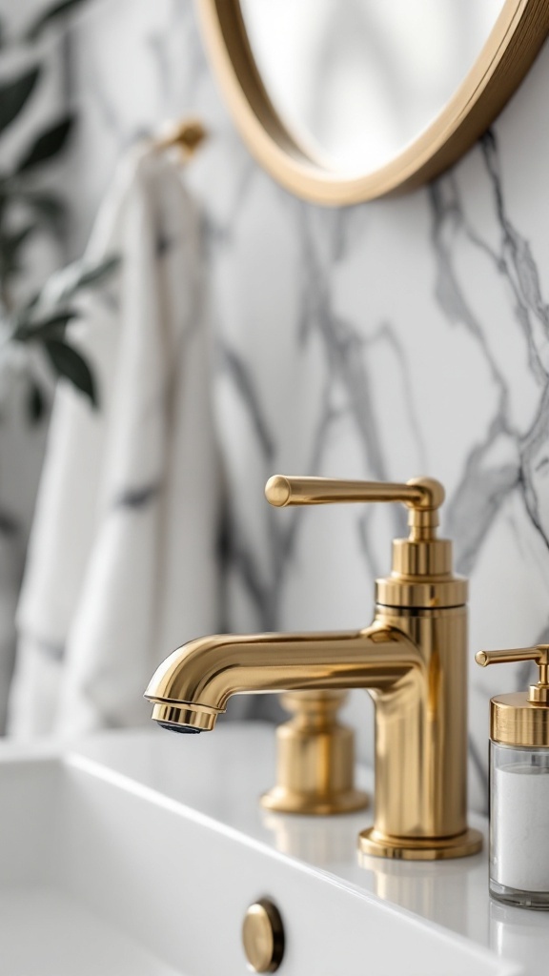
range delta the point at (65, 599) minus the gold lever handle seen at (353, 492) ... 33.3 cm
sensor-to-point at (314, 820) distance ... 91.5 cm
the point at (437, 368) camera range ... 94.8 cm
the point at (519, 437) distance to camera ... 88.8 cm
